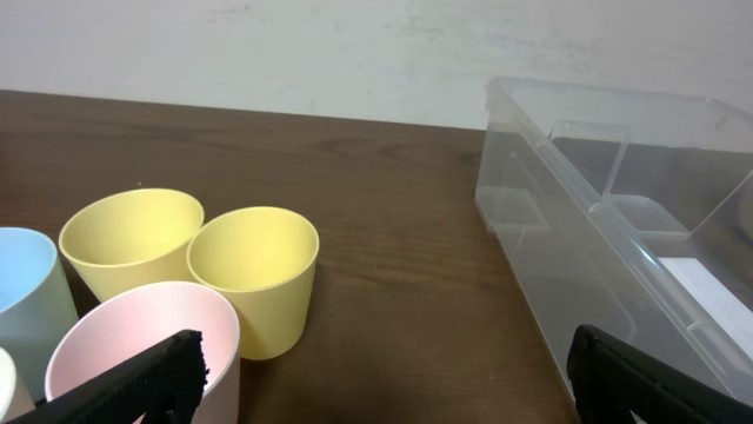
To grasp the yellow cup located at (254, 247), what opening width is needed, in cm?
approx. 6.4 centimeters
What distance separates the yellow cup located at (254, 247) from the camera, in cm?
approx. 27.4 centimeters
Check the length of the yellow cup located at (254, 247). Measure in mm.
approx. 95 millimeters
